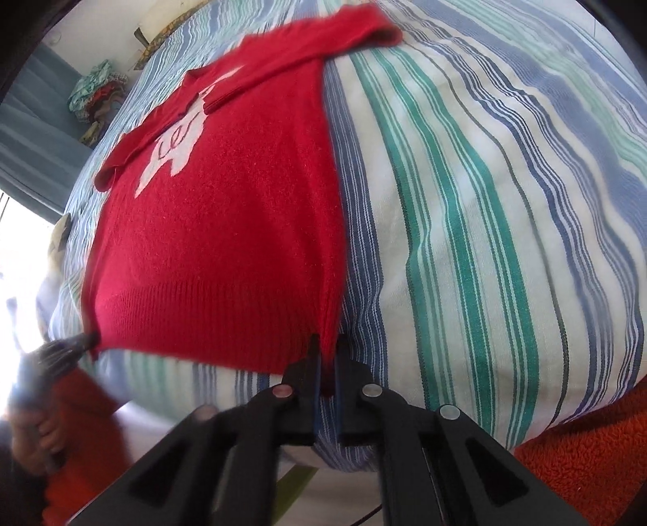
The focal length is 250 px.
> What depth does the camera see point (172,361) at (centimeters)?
13.4 cm.
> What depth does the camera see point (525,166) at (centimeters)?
9.0 cm.
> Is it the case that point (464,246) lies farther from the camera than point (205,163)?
No.
